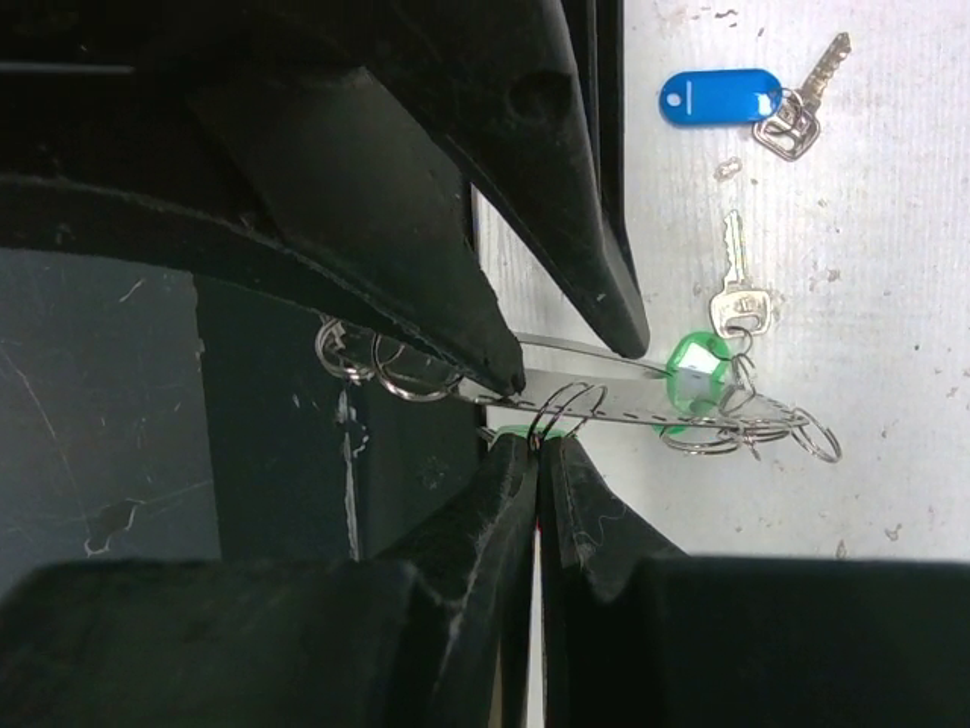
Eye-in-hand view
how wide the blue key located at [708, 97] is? 22 millimetres
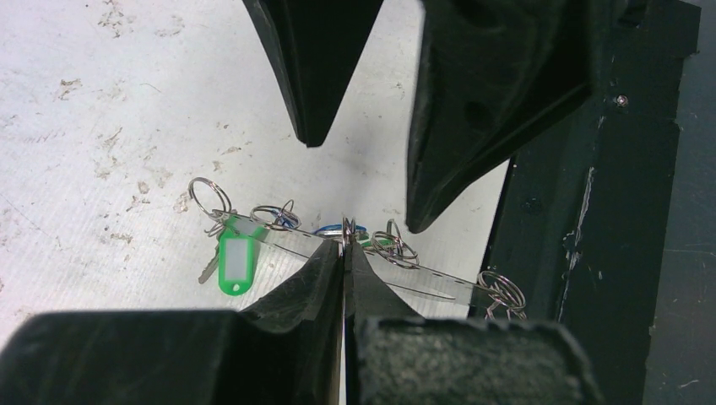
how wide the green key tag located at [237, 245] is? 24 millimetres
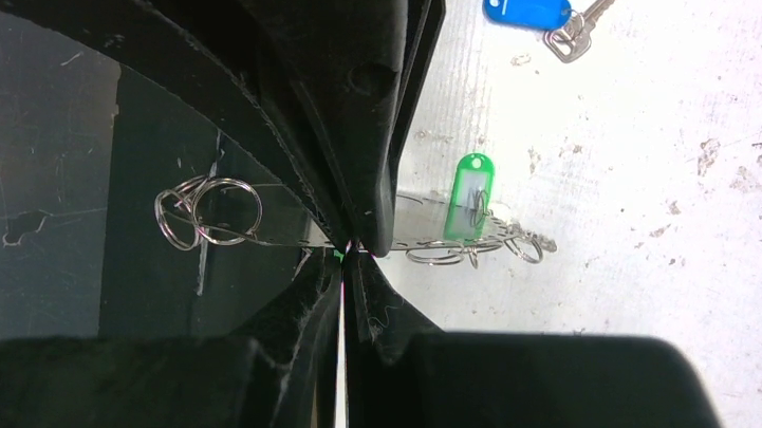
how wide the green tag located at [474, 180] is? 23 millimetres
